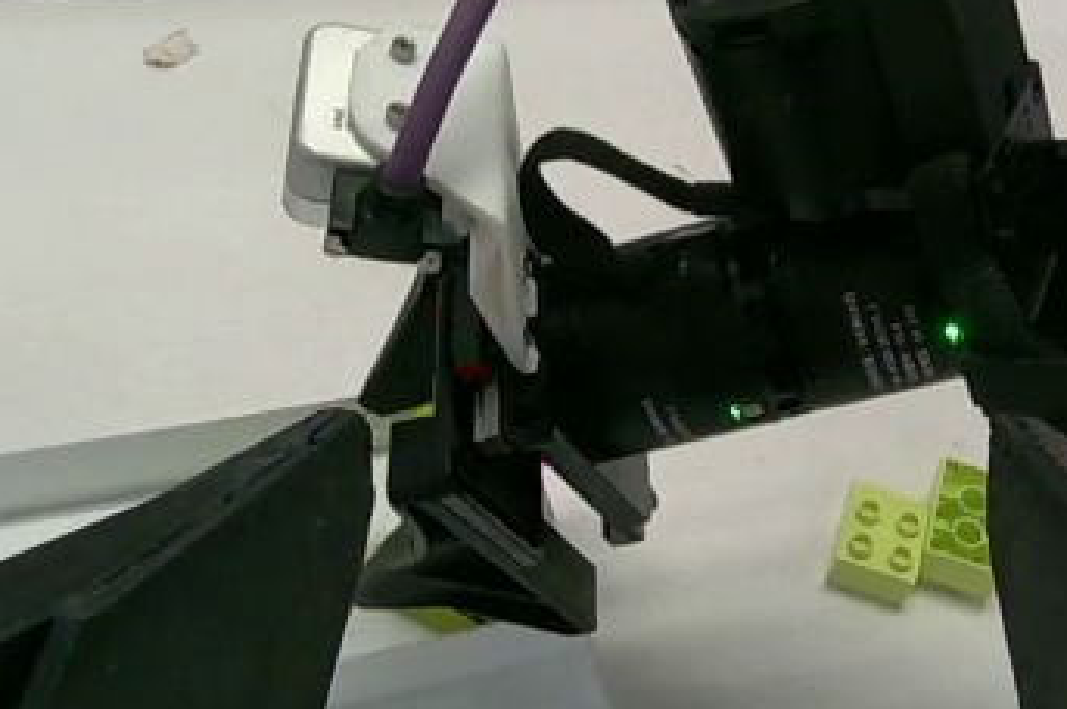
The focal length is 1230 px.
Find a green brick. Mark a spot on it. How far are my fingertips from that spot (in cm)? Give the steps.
Where the fingertips would meet: at (672, 442), depth ~ 14.9 cm
Green brick: at (881, 533), depth ~ 47.4 cm
Forward = object depth - fingertip depth = 47.4 - 14.9 = 32.5 cm
Right of the fingertips ~ 6.9 cm
Down from the fingertips ~ 7.2 cm
Distance = sqrt(forward**2 + right**2 + down**2) = sqrt(32.5**2 + 6.9**2 + 7.2**2) = 34.0 cm
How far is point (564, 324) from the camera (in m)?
0.308
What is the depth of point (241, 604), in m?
0.110
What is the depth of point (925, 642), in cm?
46.7
